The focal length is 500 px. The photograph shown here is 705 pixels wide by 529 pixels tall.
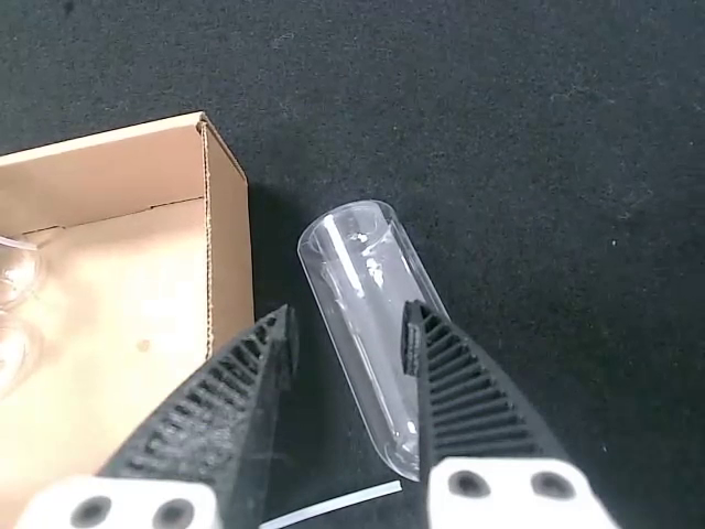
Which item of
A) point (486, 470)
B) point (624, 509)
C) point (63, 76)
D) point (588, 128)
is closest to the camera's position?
point (486, 470)

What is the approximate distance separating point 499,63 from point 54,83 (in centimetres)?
26.3

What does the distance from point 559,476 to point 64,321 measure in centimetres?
22.4

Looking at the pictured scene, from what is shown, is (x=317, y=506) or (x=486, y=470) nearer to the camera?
(x=486, y=470)

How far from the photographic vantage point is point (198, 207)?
0.792 feet

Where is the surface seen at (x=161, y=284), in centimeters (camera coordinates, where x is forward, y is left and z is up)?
(22.8, 8.4, -1.2)

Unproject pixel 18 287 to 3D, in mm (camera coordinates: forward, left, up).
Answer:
(248, 162, -14)

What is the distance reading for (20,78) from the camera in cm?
31.9

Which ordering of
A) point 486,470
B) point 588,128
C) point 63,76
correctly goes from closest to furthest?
point 486,470 → point 588,128 → point 63,76

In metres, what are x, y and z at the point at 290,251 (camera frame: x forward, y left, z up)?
(0.226, 0.025, 0.003)

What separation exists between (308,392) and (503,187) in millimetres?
118

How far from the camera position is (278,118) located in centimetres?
25.9

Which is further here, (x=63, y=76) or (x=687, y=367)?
(x=63, y=76)

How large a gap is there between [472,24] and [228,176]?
0.479 ft

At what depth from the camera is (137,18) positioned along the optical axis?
317 mm

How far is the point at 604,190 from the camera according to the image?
20.4cm

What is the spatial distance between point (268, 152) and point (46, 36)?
200mm

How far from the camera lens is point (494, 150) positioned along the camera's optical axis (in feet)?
0.73

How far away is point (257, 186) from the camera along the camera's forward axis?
24.4 cm

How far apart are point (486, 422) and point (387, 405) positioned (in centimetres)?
9.1

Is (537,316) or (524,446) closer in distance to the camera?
(524,446)

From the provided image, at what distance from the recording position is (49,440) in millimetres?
212

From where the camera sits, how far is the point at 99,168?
21.0cm
